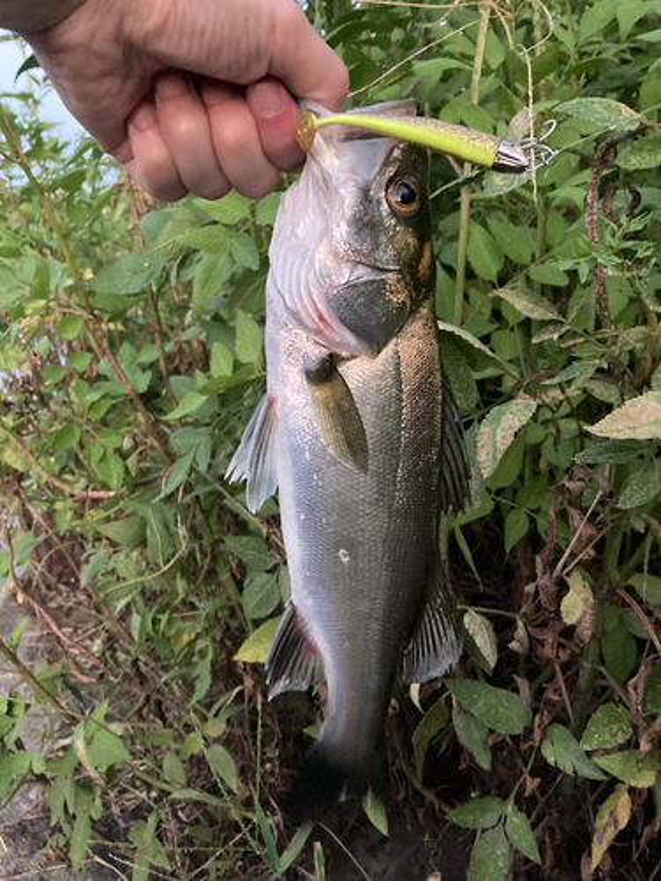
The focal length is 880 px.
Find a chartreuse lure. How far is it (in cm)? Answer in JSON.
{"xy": [430, 138], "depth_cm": 35.0}
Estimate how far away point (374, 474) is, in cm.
42.5
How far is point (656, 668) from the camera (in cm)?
44.1
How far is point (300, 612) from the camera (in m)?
0.456
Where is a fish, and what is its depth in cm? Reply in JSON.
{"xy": [355, 450], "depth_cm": 42.4}
